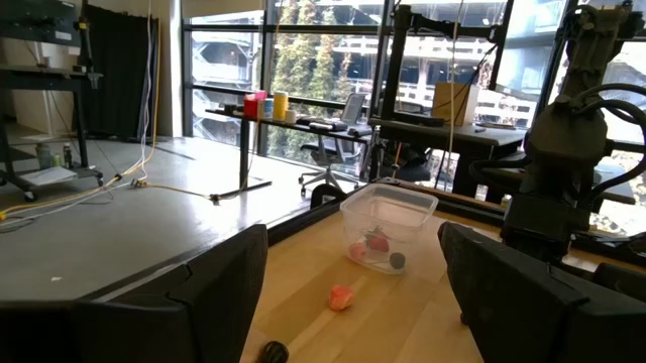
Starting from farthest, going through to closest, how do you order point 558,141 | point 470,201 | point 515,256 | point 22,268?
point 22,268
point 470,201
point 558,141
point 515,256

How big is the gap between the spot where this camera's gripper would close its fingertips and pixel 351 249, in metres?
0.37

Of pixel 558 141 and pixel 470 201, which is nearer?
pixel 558 141

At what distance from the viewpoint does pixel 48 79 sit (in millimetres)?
2393

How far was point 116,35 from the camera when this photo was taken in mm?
3693

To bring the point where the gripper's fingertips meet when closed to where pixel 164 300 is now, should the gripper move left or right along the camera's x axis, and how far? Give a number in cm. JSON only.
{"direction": "left", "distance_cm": 4.0}

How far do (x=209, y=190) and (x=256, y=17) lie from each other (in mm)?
2108

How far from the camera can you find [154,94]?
4.01m

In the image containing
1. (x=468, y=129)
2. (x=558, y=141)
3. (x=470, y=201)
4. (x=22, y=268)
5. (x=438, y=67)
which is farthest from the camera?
(x=438, y=67)

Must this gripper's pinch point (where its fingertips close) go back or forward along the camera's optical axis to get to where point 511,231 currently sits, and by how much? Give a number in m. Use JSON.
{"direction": "forward", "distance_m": 0.227}

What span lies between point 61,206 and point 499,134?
2.79m

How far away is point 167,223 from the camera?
2273 millimetres

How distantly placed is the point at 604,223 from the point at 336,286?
0.68m

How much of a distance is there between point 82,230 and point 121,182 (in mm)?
933

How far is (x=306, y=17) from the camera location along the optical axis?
3416 mm

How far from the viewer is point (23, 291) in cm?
149.2

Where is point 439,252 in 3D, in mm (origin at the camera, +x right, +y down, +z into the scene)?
(188, 112, 540)

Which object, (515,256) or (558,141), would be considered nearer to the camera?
(515,256)

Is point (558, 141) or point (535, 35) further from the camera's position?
point (535, 35)

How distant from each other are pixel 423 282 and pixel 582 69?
12.23 inches

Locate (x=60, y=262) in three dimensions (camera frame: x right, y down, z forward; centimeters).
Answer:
(-141.5, 41.3, 172.1)

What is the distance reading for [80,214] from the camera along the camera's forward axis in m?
2.24

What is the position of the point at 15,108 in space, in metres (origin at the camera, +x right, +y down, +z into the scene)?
(-3.550, -0.879, 3.707)

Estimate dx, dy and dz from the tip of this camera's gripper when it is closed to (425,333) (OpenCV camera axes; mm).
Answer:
(96, 140, 239)

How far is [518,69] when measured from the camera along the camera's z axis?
1.23m

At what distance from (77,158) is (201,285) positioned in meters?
3.60

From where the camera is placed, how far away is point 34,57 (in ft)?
7.81
